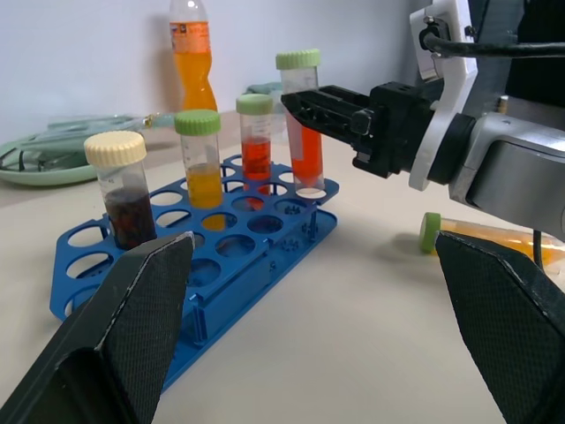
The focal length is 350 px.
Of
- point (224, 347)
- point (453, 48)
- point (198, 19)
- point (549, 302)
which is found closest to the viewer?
point (549, 302)

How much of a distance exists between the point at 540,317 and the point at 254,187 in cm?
28.0

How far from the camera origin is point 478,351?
0.264 ft

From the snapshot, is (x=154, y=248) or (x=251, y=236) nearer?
(x=154, y=248)

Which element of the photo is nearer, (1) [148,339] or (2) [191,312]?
(1) [148,339]

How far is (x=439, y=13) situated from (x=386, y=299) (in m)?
0.187

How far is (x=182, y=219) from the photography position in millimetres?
290

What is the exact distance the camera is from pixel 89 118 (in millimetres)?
569

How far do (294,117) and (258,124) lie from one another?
0.165 ft

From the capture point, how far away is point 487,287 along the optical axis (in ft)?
0.250

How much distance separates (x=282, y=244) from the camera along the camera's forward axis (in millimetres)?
293

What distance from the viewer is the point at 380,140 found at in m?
0.232

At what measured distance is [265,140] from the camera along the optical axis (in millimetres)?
326

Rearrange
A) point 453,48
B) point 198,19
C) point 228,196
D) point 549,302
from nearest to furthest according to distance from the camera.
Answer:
1. point 549,302
2. point 453,48
3. point 228,196
4. point 198,19

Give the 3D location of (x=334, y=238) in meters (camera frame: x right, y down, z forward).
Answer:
(0.050, 0.023, 0.334)

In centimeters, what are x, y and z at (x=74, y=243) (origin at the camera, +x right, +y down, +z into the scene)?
(-18.0, 2.6, 30.1)

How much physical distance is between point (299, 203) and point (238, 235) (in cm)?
7.1

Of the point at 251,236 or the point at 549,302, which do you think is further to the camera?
the point at 251,236

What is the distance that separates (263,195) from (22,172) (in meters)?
0.320

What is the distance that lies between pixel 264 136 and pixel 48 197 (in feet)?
0.931

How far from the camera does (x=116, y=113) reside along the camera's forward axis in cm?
59.7

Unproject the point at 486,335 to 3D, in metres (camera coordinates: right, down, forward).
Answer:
(0.046, 0.027, 0.077)

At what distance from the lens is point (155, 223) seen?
269 mm
